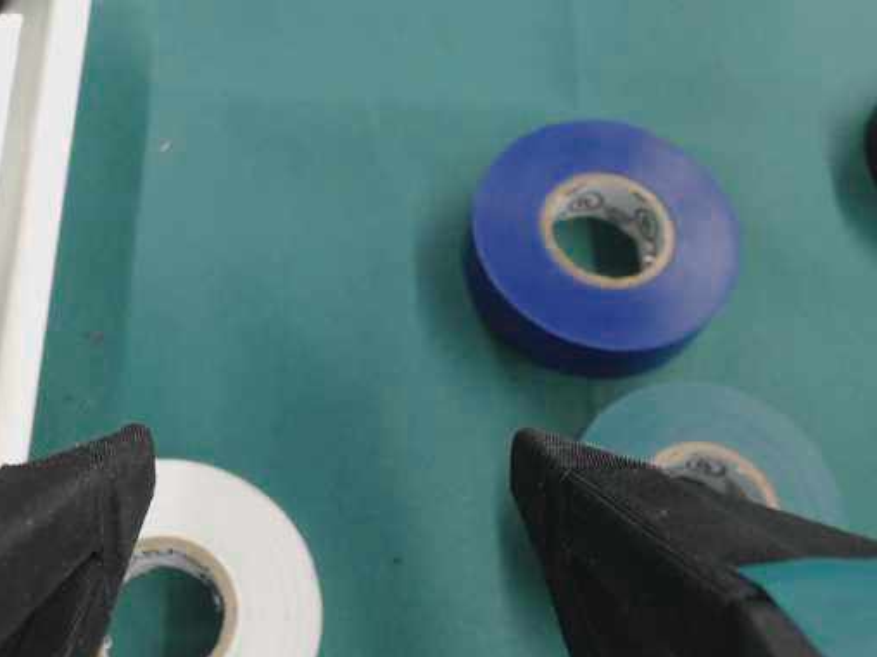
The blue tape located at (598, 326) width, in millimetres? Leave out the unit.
72
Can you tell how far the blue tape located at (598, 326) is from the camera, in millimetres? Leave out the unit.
291
